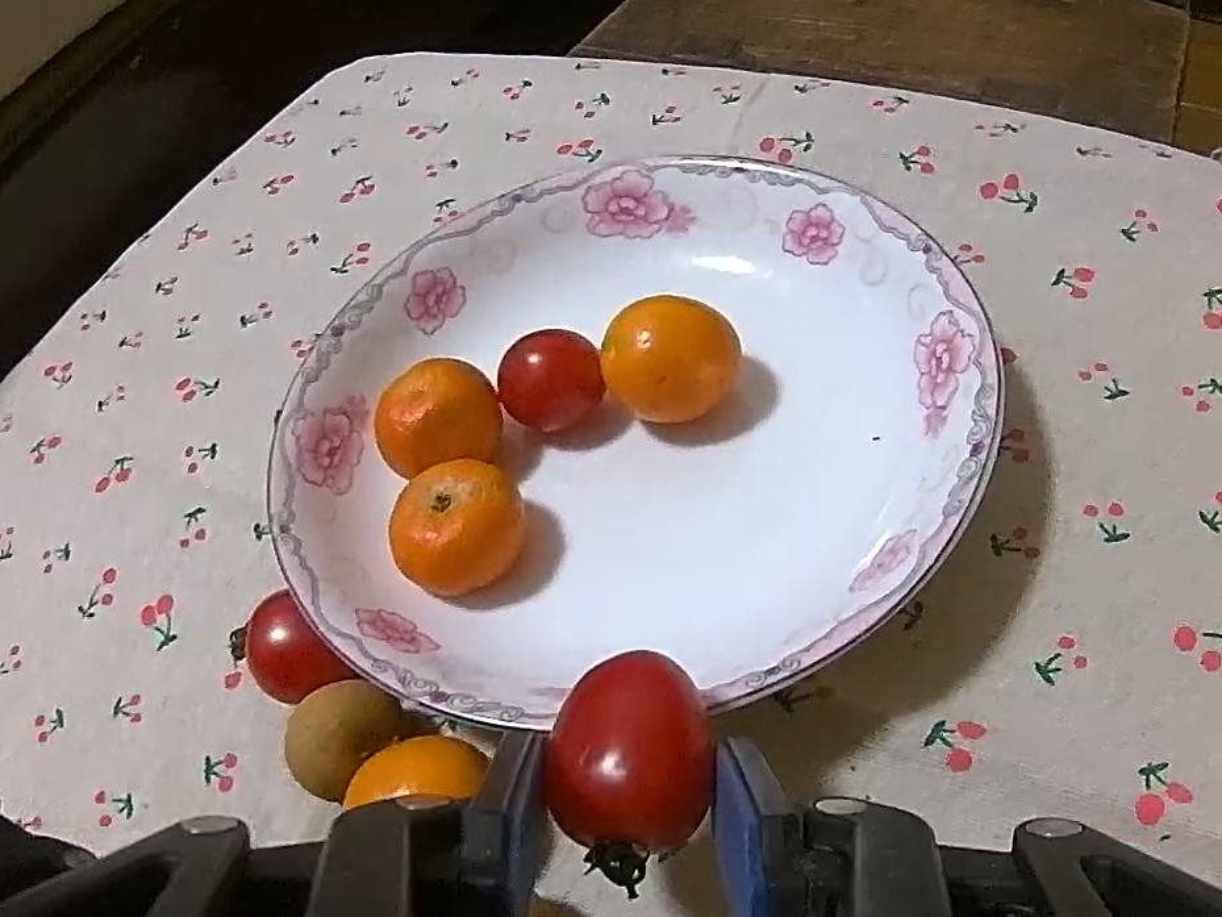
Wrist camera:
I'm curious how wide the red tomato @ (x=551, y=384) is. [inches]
Approx. 1.1 inches
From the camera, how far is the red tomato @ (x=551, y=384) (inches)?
Approx. 10.0 inches
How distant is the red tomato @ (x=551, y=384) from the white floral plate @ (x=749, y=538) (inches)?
Approx. 2.6 inches
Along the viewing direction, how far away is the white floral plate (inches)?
Approx. 9.4 inches
